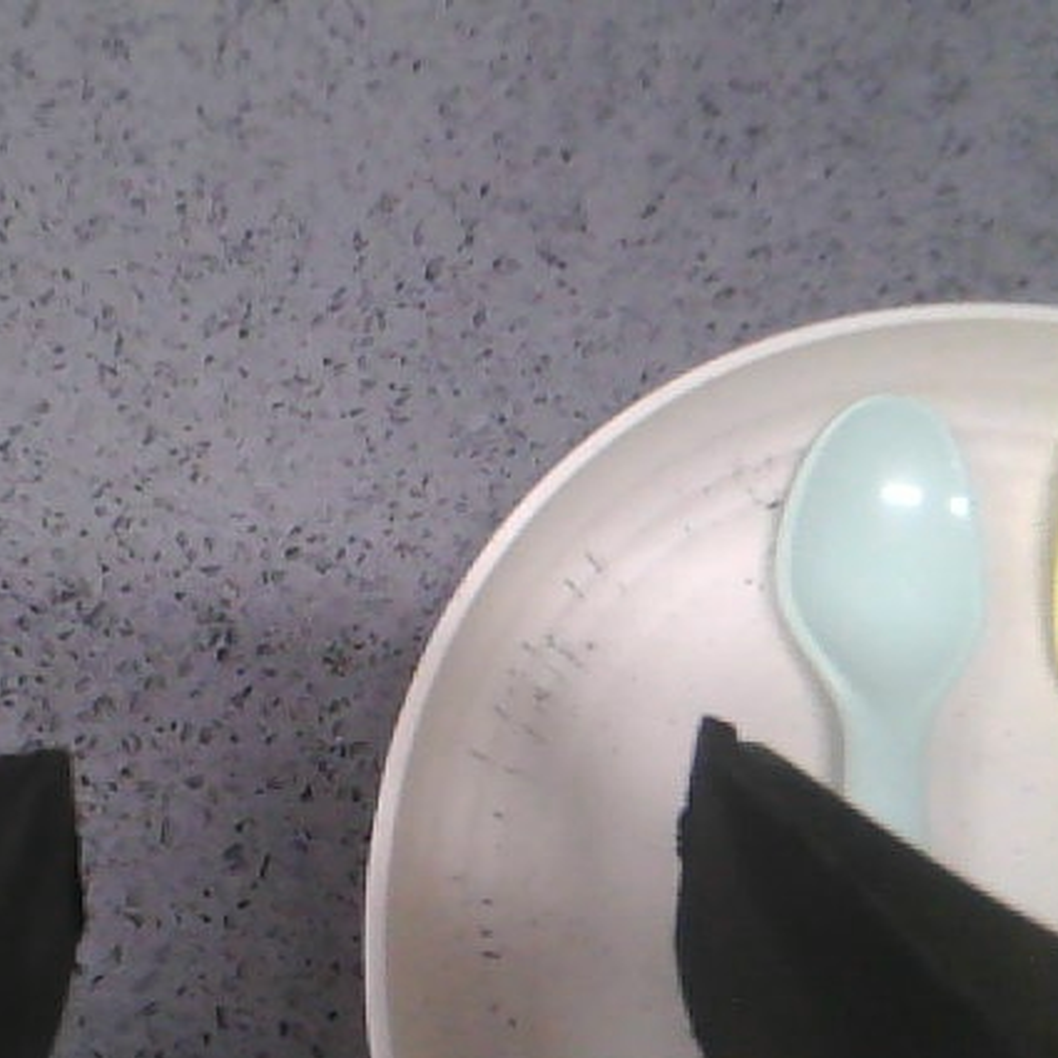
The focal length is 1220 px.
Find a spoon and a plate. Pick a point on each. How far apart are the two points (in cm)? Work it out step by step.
Spoon: at (880, 546), depth: about 20.4 cm
Plate: at (613, 616), depth: about 20.5 cm
Gap in the image plane: about 4.5 cm
Depth gap = 20.5 - 20.4 = 0.1 cm
Distance = sqrt(gap in the image plane^2 + depth gap^2) = sqrt(4.5^2 + 0.1^2) = 4.5 cm
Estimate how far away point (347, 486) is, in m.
0.219
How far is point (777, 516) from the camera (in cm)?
21.2
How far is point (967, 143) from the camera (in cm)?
24.5
